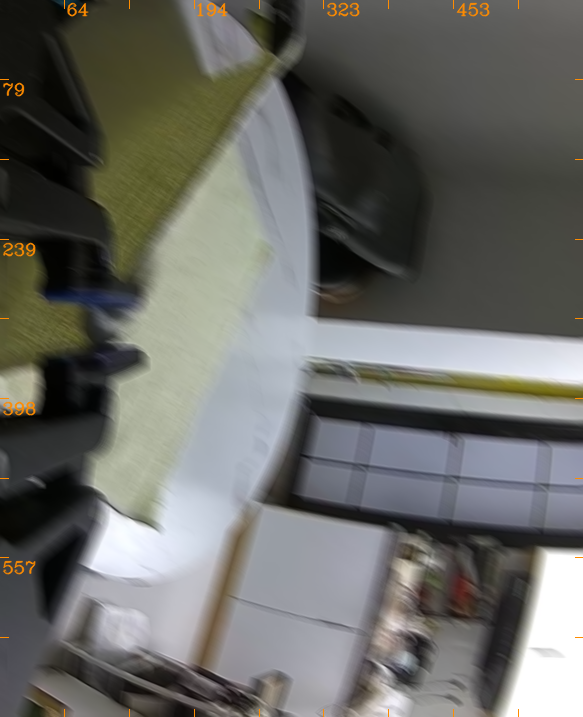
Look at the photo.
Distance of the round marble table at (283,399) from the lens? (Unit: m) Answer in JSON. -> {"value_m": 0.65}
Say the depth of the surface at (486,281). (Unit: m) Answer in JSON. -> {"value_m": 1.04}
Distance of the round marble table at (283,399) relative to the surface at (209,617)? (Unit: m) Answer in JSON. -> {"value_m": 1.84}
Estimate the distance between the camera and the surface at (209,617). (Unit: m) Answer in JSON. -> {"value_m": 2.03}
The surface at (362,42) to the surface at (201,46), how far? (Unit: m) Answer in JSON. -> {"value_m": 0.70}
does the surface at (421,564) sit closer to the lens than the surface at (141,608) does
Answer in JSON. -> {"value": false}
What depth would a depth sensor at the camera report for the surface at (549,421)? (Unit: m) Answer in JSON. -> {"value_m": 2.44}
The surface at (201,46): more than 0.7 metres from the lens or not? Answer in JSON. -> {"value": false}
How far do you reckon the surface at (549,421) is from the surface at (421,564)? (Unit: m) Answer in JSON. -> {"value_m": 1.14}
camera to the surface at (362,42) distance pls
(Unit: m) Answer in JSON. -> {"value_m": 0.88}
